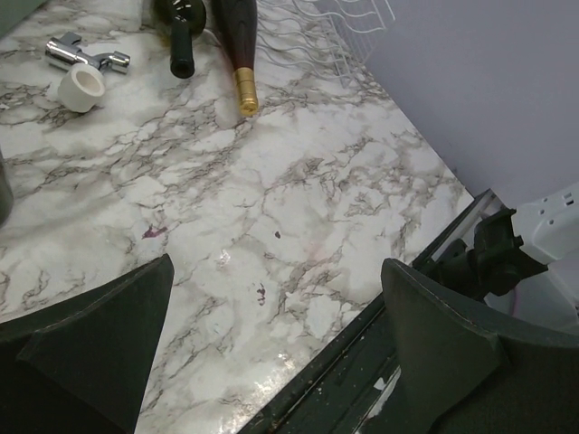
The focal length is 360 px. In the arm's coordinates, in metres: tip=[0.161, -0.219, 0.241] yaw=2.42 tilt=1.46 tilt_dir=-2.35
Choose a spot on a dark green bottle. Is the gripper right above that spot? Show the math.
Dark green bottle: at (182, 18)
Spot straight below the gripper: (169, 364)
Error right in the image ≈ -0.072 m, ignoring height (the point only appears right of the landing spot because of the viewpoint)
Error up in the image ≈ 0.409 m
Image right, in the arm's axes = (cos(yaw), sin(yaw)) = (cos(2.42), sin(2.42)) = (-0.751, 0.661)
Image up, in the arm's axes = (-sin(yaw), cos(yaw)) = (-0.661, -0.751)
Move = error right * image right + error up * image up = -0.072 * (-0.751, 0.661) + 0.409 * (-0.661, -0.751) = (-0.216, -0.355) m
New position = tip + move = (0.161, -0.219) + (-0.216, -0.355) = (-0.055, -0.574) m
Length of the move = sqrt((-0.216)^2 + (-0.355)^2) = 0.416 m
Lined up (within 0.02 m)? 0.416 >= 0.02, so no
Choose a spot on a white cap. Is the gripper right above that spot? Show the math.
White cap: at (81, 89)
Spot straight below the gripper: (169, 364)
Error right in the image ≈ -0.141 m
Error up in the image ≈ 0.236 m
Image right, in the arm's axes = (cos(yaw), sin(yaw)) = (cos(2.42), sin(2.42)) = (-0.751, 0.661)
Image up, in the arm's axes = (-sin(yaw), cos(yaw)) = (-0.661, -0.751)
Move = error right * image right + error up * image up = -0.141 * (-0.751, 0.661) + 0.236 * (-0.661, -0.751) = (-0.050, -0.270) m
New position = tip + move = (0.161, -0.219) + (-0.050, -0.270) = (0.111, -0.489) m
Length of the move = sqrt((-0.050)^2 + (-0.270)^2) = 0.275 m
Lined up (within 0.02 m)? 0.275 >= 0.02, so no
